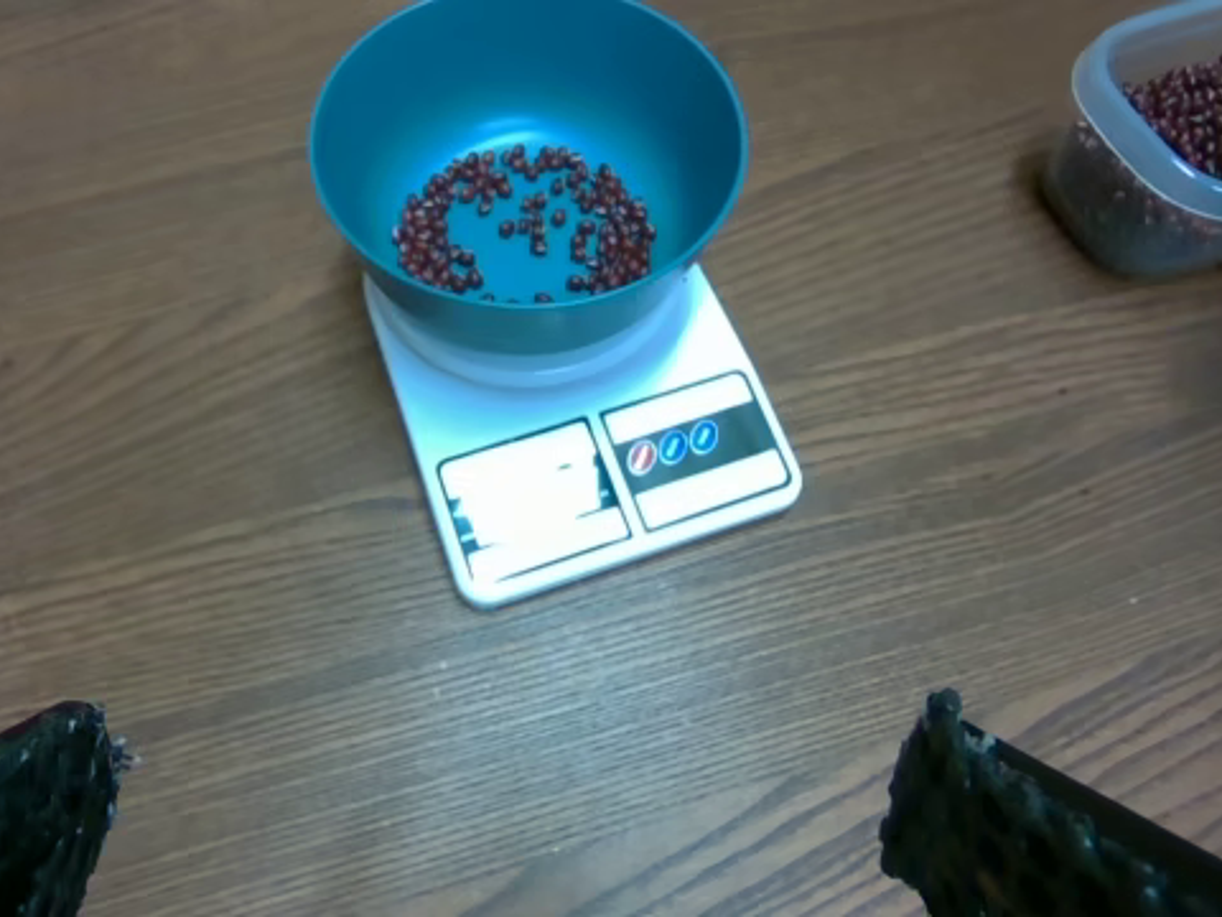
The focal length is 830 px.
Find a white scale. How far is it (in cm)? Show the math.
Pixel: (602, 449)
Endpoints: (414, 449), (742, 345)
Size in the image = √((742 − 414)² + (449 − 345)²) = 344 px
Actual size ≈ 15.1 cm
Distance = focal length × actual size / size in the image = 830 × 15.1 / 344 = 36.4 cm
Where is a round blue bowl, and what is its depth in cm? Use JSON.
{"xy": [482, 75], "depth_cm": 37.3}
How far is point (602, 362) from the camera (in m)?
0.350
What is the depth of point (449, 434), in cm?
35.0
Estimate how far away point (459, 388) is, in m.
0.358
